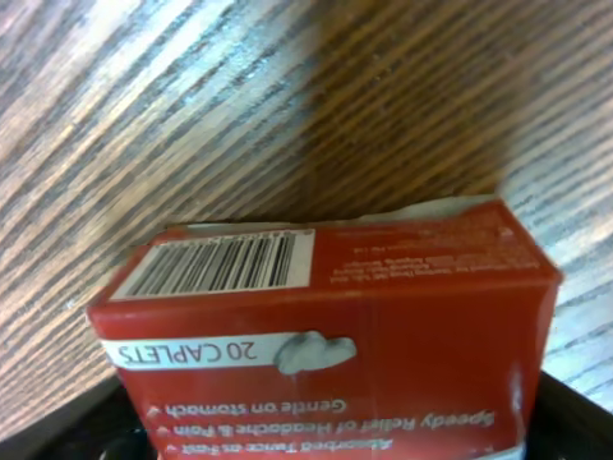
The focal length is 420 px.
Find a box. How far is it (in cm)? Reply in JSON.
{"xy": [331, 318], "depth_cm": 6.0}
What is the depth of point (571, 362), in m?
0.11
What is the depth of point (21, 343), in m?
0.11
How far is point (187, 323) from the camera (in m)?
0.06
